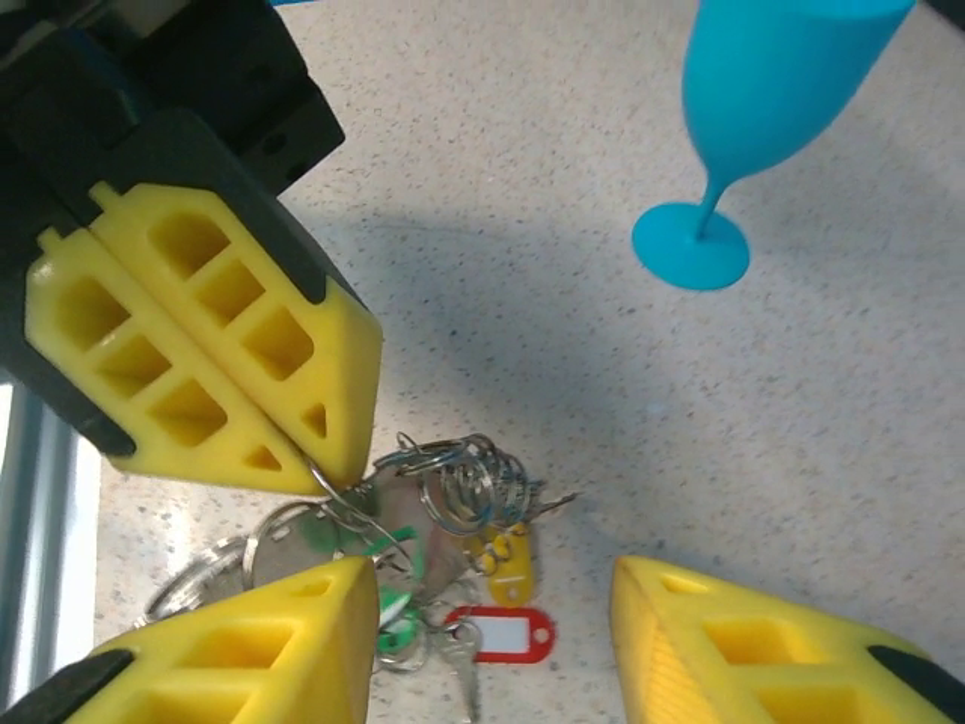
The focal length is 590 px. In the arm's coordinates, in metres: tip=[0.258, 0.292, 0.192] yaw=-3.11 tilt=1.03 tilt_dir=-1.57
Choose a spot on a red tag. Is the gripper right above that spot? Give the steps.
Red tag: at (517, 634)
Spot straight below the gripper: (471, 684)
Error right in the image ~ 0.020 m
Error up in the image ~ 0.020 m
Image right, in the arm's axes = (cos(yaw), sin(yaw)) = (cos(-3.11), sin(-3.11)) = (-1.000, -0.032)
Image up, in the arm's axes = (-sin(yaw), cos(yaw)) = (0.032, -1.000)
Move = error right * image right + error up * image up = 0.020 * (-1.000, -0.032) + 0.020 * (0.032, -1.000) = (-0.019, -0.021) m
New position = tip + move = (0.258, 0.292) + (-0.019, -0.021) = (0.239, 0.271) m
Length of the move = sqrt((-0.019)**2 + (-0.021)**2) = 0.028 m
Lined up (within 0.02 m)? 0.028 >= 0.02, so no
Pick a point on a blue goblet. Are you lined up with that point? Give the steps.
Blue goblet: at (772, 67)
Spot straight below the gripper: (471, 684)
Error right in the image ~ 0.116 m
Error up in the image ~ 0.207 m
Image right, in the arm's axes = (cos(yaw), sin(yaw)) = (cos(-3.11), sin(-3.11)) = (-1.000, -0.032)
Image up, in the arm's axes = (-sin(yaw), cos(yaw)) = (0.032, -1.000)
Move = error right * image right + error up * image up = 0.116 * (-1.000, -0.032) + 0.207 * (0.032, -1.000) = (-0.109, -0.211) m
New position = tip + move = (0.258, 0.292) + (-0.109, -0.211) = (0.149, 0.081) m
Length of the move = sqrt((-0.109)**2 + (-0.211)**2) = 0.237 m
Lined up (within 0.02 m)? 0.237 >= 0.02, so no
